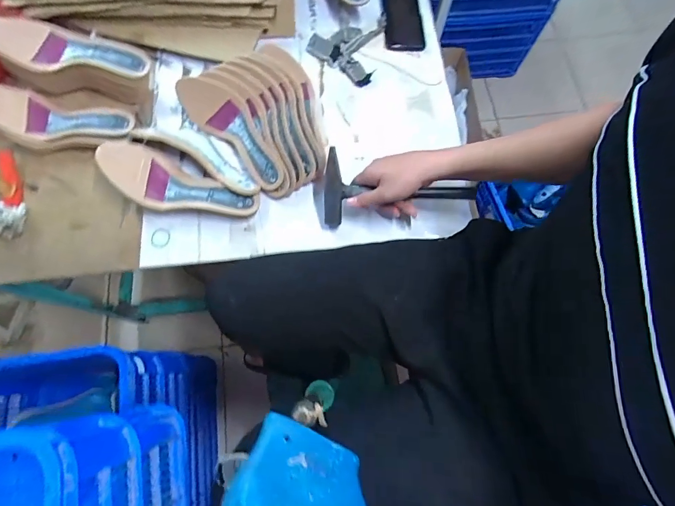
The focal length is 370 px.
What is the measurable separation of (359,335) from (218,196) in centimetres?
31.4

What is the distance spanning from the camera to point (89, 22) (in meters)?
0.698

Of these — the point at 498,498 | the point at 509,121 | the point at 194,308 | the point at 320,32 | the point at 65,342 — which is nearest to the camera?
the point at 498,498

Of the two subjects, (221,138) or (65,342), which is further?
(65,342)

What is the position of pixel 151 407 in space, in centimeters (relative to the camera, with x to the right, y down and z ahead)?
(-33.1, 27.5, 65.9)

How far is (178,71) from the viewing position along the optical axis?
2.351 feet

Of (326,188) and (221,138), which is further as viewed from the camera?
(221,138)

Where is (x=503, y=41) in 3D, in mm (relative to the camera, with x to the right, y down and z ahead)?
(681, -870, 1527)

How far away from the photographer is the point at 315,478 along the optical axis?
1.108ft

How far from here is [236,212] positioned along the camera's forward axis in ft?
1.962

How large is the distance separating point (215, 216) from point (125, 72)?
29.0 centimetres

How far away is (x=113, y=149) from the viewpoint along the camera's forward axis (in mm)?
588

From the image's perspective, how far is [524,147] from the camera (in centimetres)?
49.0

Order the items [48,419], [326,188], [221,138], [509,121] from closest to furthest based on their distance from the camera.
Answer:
[326,188] < [221,138] < [48,419] < [509,121]

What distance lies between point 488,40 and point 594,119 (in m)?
1.285

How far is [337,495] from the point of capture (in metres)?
0.336

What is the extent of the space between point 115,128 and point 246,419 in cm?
96.2

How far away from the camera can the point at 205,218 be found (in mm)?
612

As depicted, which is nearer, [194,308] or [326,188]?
[326,188]

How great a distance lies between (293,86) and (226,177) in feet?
0.649

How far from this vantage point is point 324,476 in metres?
0.342

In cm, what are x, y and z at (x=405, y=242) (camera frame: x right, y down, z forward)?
(10.7, -1.7, 58.6)

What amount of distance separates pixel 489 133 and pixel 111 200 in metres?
1.544
